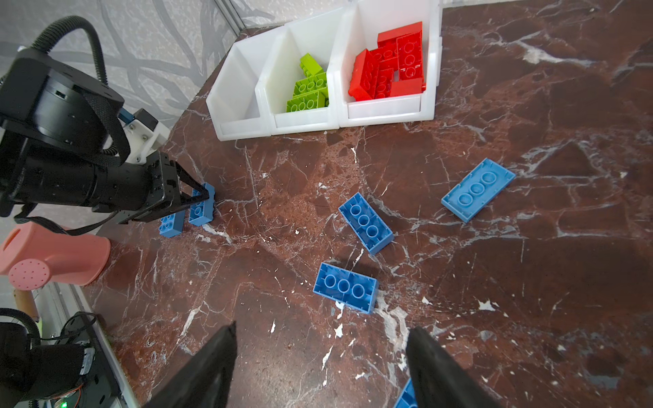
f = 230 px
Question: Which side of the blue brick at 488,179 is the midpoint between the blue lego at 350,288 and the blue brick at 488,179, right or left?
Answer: left

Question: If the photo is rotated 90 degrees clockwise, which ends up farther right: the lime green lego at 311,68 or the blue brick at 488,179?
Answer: the lime green lego

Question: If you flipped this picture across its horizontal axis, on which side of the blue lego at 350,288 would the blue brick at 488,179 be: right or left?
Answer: right

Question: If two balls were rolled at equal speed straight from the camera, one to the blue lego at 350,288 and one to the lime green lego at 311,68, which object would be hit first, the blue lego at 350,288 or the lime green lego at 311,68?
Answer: the blue lego

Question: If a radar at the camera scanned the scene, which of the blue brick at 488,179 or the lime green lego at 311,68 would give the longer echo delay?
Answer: the lime green lego

